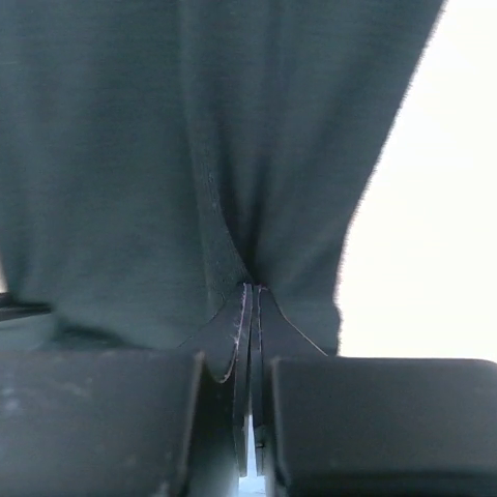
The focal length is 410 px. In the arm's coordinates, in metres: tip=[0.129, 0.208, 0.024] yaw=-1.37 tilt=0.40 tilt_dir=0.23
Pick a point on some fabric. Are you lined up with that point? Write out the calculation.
Fabric: at (185, 145)
Going straight down, the gripper lands at: (253, 274)
Offset right in the image ≈ -0.022 m
Offset up in the image ≈ 0.052 m
Image right, in the arm's axes = (cos(yaw), sin(yaw)) = (cos(-1.37), sin(-1.37)) = (0.199, -0.980)
Image up, in the arm's axes = (-sin(yaw), cos(yaw)) = (0.980, 0.199)
Move = offset right * image right + offset up * image up = -0.022 * (0.199, -0.980) + 0.052 * (0.980, 0.199) = (0.047, 0.032) m
Target = tip + move = (0.129, 0.208) + (0.047, 0.032) = (0.176, 0.240) m
Length of the move = sqrt(0.047^2 + 0.032^2) = 0.057 m
Lined up (within 0.02 m)? 0.057 >= 0.02, so no
